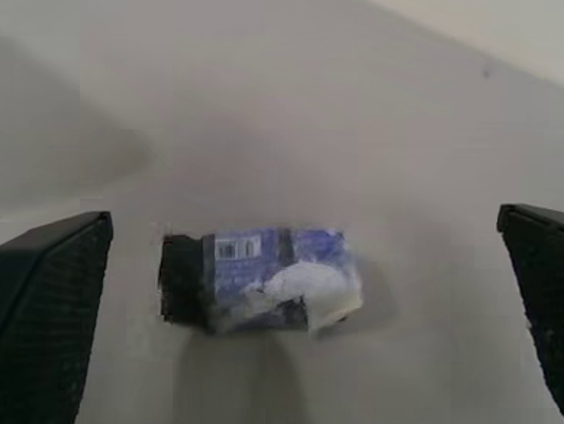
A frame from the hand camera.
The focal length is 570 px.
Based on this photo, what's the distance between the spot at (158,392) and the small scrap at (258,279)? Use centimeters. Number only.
3.1
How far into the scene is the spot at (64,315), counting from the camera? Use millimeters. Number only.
77
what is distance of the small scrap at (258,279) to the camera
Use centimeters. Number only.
11.6
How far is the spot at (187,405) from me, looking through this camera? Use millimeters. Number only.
115
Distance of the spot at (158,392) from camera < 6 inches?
Yep
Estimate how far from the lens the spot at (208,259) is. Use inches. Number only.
4.7
